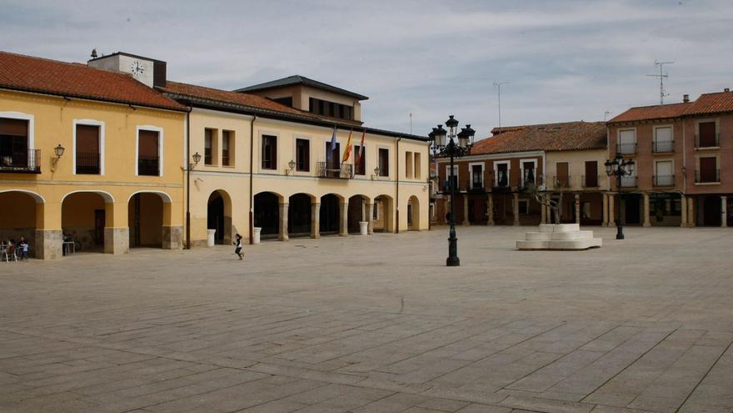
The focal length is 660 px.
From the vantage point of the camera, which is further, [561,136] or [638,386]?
[561,136]

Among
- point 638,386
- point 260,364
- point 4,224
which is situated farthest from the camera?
point 4,224

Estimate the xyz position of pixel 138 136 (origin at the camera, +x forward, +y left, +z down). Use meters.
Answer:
(28.94, 10.01, -3.07)

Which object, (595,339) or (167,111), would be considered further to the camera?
(167,111)

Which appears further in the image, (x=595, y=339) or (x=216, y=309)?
(x=216, y=309)

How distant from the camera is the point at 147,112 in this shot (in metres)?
29.2

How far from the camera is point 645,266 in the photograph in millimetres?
19375

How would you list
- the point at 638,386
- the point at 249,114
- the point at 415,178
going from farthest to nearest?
the point at 415,178
the point at 249,114
the point at 638,386

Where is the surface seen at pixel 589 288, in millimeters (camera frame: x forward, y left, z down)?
(14266, -4824, 1767)

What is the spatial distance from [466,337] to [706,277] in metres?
9.87

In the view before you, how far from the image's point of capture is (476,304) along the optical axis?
11984mm

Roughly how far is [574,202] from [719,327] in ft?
171

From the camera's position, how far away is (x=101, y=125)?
27.4 m

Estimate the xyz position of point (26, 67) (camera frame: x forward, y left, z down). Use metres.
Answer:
(27.25, 14.07, -5.72)

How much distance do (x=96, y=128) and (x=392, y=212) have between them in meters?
22.7

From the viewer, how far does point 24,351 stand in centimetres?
827

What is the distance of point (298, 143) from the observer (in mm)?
38094

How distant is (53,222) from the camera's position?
25.6 meters

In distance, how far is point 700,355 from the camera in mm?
7590

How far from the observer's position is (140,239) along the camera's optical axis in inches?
1307

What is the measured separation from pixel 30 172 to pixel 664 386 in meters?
24.1

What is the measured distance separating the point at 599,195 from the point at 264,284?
158 ft

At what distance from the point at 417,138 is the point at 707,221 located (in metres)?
25.6
